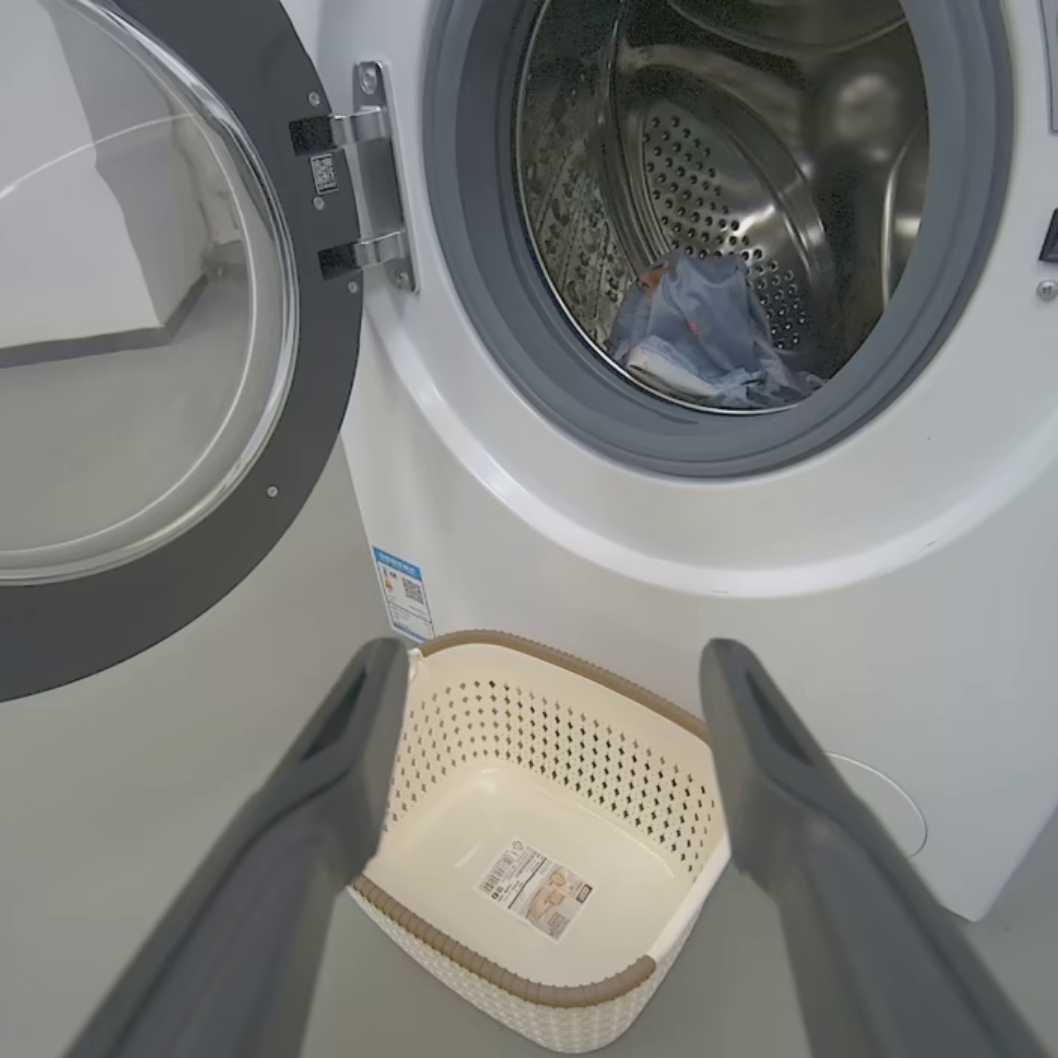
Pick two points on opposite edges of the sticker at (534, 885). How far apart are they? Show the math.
Actual size ~ 7.1 cm
Opposite edges: (496, 860), (577, 915)
Size in the image = sqrt((577 - 496)**2 + (915 - 860)**2) = 98 px
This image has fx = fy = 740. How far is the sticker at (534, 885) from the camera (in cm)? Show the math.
Distance = focal length * actual size / size in the image = 740 * 7.1 / 98 = 53.6 cm
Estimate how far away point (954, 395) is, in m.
0.33
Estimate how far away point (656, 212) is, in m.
0.70
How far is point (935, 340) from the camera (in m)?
0.33
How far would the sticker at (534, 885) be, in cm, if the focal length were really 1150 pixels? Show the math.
Distance = focal length * actual size / size in the image = 1150 * 7.1 / 98 = 83.3 cm
